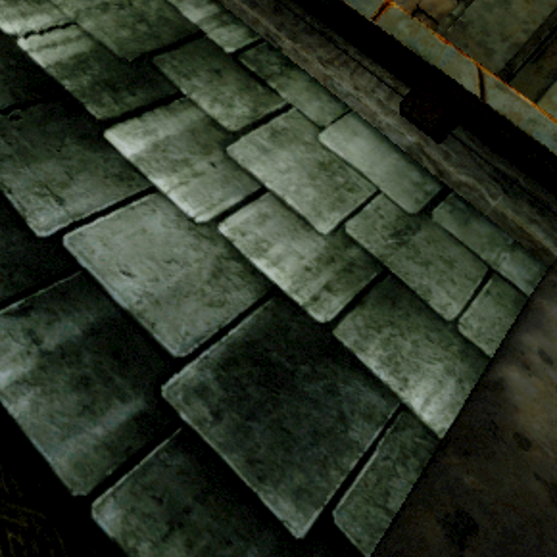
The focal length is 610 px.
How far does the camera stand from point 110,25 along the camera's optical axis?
7.67ft

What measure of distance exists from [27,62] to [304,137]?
1022 mm

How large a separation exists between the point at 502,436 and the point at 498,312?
1.83ft

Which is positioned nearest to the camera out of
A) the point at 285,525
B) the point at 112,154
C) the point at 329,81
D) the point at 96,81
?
the point at 285,525

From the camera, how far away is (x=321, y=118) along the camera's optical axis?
237 cm

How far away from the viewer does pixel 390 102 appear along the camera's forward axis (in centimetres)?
262

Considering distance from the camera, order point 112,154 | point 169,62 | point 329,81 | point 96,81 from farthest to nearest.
point 329,81, point 169,62, point 96,81, point 112,154

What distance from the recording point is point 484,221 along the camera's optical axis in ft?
7.51

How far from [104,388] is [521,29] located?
3502 mm

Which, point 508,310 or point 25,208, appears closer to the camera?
point 25,208

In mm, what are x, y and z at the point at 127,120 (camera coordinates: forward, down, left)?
(2106, -558, 521)

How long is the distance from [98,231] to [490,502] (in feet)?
4.10

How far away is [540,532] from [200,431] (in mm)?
840

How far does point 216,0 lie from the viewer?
102 inches

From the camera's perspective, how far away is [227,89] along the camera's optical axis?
2.34m

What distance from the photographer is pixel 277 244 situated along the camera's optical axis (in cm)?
199

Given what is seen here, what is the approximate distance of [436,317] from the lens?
2.02 m

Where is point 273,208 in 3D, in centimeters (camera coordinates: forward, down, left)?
(208, -25, 1)

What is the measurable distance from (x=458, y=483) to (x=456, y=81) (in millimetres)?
1616

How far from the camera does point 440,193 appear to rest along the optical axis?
2313 mm

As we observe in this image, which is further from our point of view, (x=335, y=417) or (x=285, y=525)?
(x=335, y=417)

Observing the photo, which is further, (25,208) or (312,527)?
(25,208)

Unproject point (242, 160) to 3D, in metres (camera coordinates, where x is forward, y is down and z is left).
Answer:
(2.16, -0.43, 0.13)
